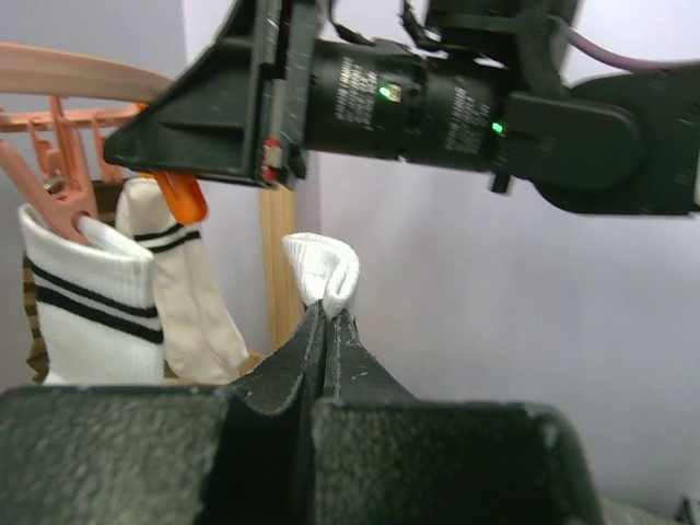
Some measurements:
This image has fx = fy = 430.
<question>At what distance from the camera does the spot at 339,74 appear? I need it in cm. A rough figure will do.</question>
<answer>20cm</answer>
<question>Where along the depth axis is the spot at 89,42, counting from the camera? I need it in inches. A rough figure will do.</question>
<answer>20in</answer>
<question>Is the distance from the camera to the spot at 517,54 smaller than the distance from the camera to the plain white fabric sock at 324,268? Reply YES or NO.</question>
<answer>NO</answer>
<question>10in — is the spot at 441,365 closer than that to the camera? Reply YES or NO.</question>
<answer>NO</answer>
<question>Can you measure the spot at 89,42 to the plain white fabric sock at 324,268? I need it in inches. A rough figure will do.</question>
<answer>21in</answer>
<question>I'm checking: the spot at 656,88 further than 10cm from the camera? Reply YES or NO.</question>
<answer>YES</answer>
